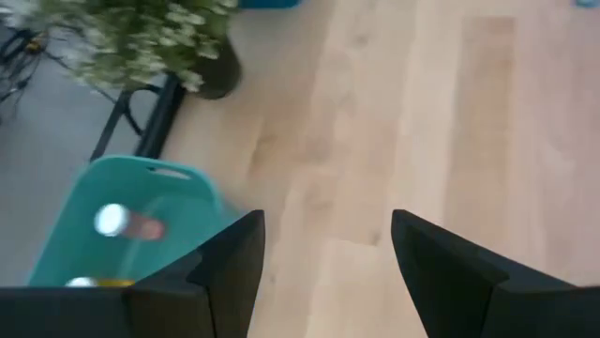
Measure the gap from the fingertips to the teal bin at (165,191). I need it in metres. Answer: 0.25
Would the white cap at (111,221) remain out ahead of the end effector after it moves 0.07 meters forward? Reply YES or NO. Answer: YES
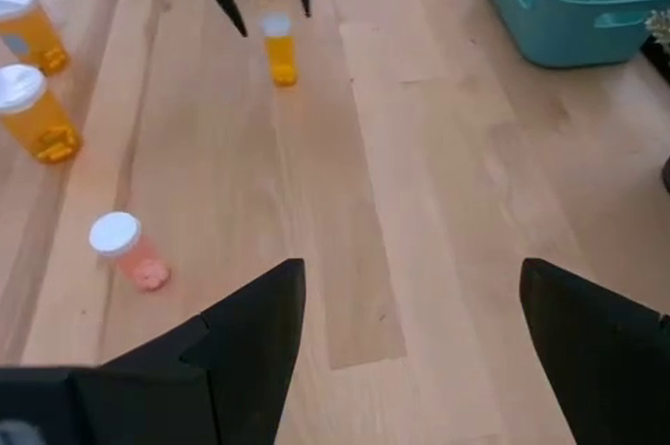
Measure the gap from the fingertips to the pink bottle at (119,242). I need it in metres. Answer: 0.21
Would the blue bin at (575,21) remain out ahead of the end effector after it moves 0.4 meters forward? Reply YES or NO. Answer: NO
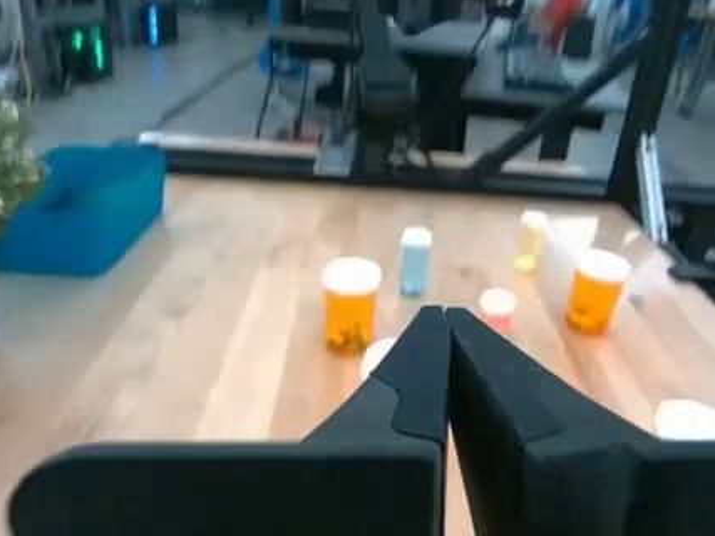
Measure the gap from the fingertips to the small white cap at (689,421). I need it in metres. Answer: 0.27
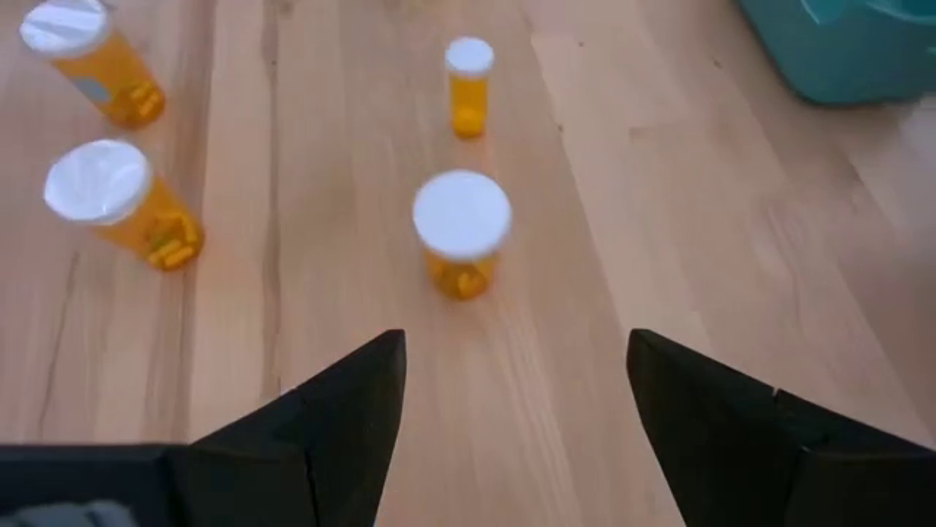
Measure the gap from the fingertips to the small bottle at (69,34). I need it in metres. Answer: 0.32
